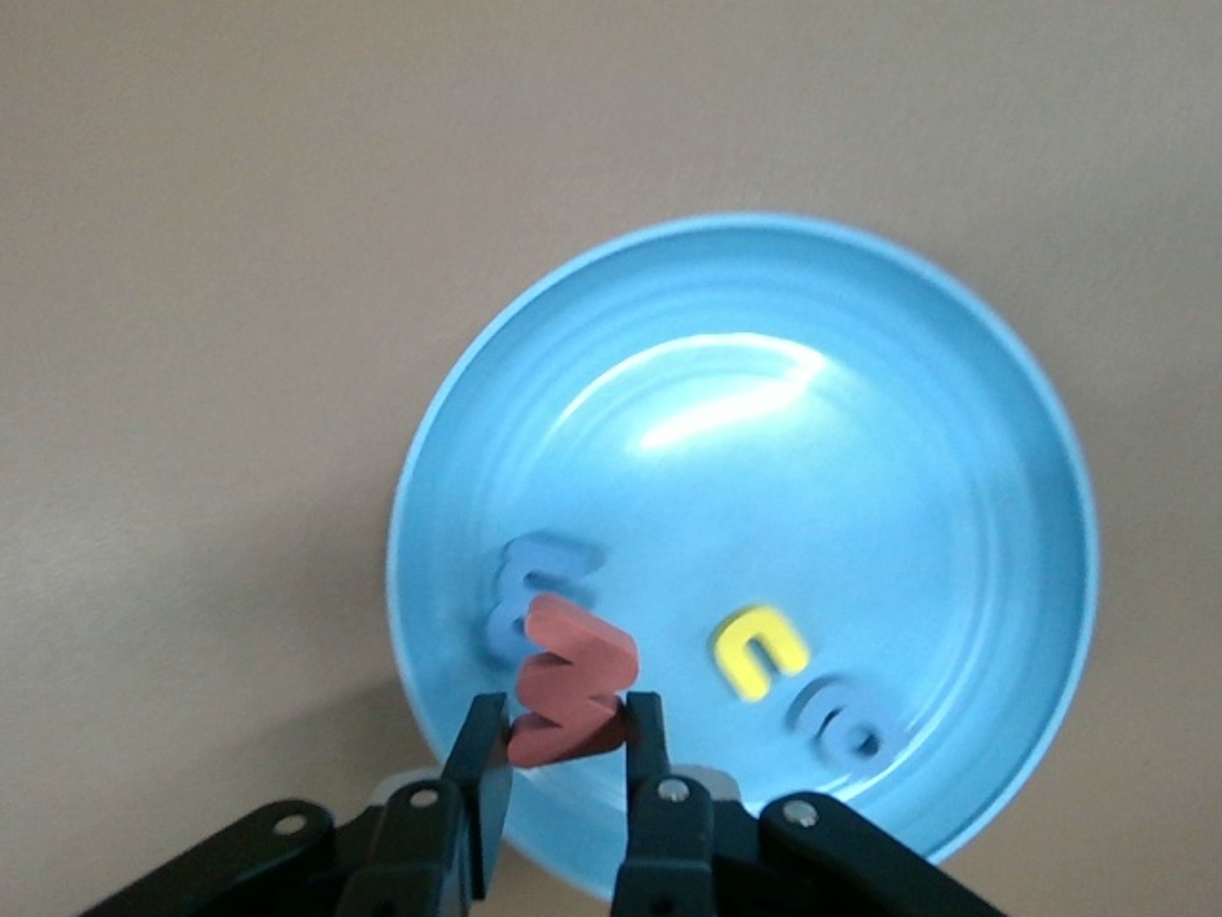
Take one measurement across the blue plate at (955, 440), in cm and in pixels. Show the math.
Real span ≈ 19.4 cm
Edges: (413, 445), (1097, 587)
Apparent span = sqrt((1097 - 413)^2 + (587 - 445)^2) = 699 px
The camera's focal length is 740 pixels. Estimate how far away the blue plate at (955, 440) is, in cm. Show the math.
Depth = focal length * real span / apparent span = 740 * 19.4 / 699 = 20.5 cm
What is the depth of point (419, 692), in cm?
20.2
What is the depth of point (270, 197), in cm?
22.1
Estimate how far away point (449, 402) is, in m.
0.201
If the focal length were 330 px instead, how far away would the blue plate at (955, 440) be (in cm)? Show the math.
Depth = focal length * real span / apparent span = 330 * 19.4 / 699 = 9.2 cm
